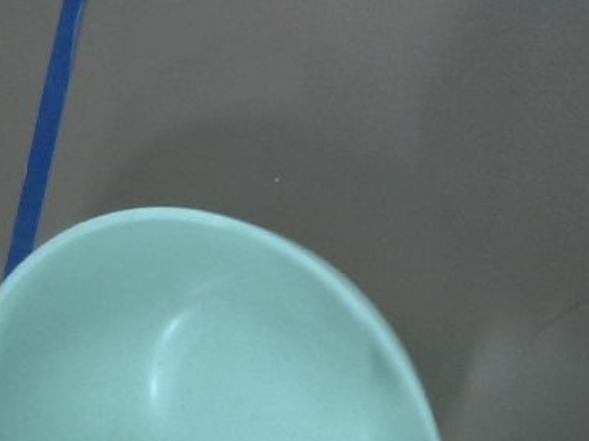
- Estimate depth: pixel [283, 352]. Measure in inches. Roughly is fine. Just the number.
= 9
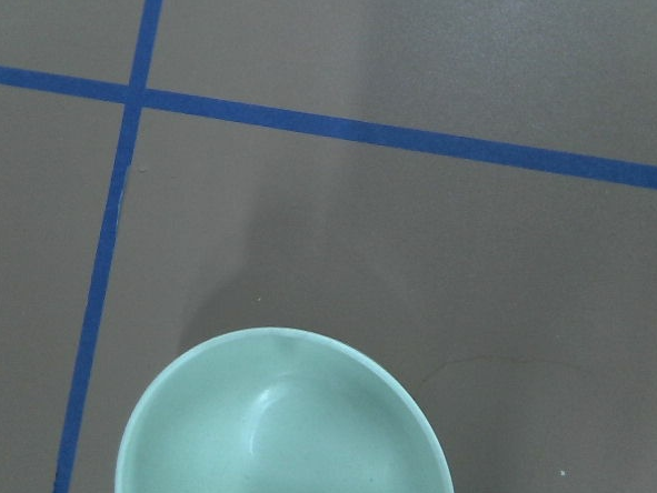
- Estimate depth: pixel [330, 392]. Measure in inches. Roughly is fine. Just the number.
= 10
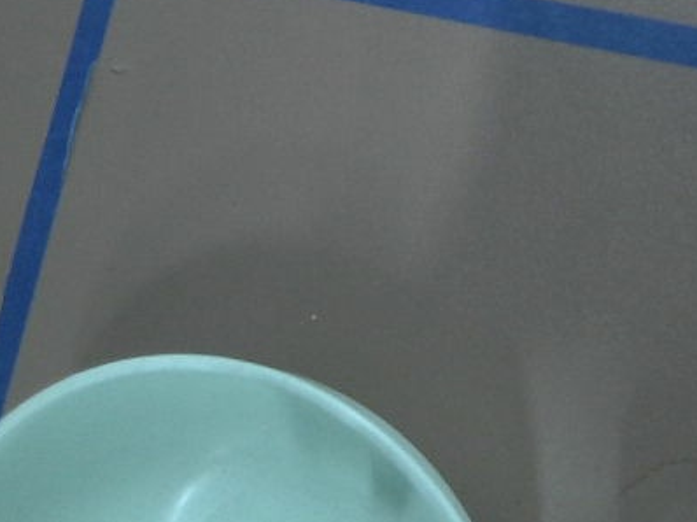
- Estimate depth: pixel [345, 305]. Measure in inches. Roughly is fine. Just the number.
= 9
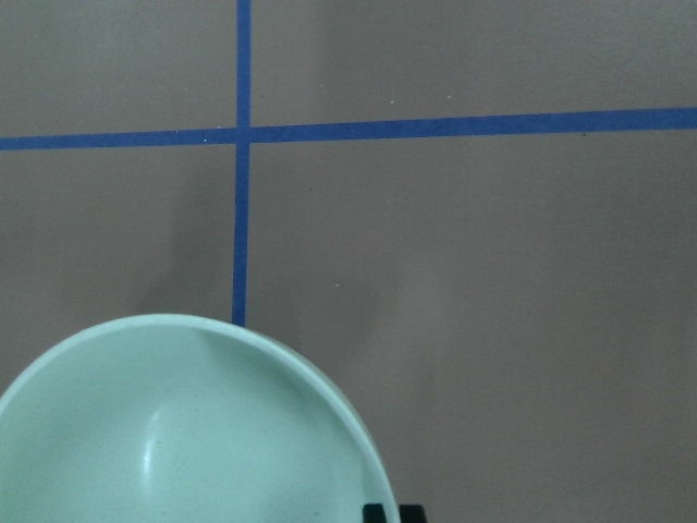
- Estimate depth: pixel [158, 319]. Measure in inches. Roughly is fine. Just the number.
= 7
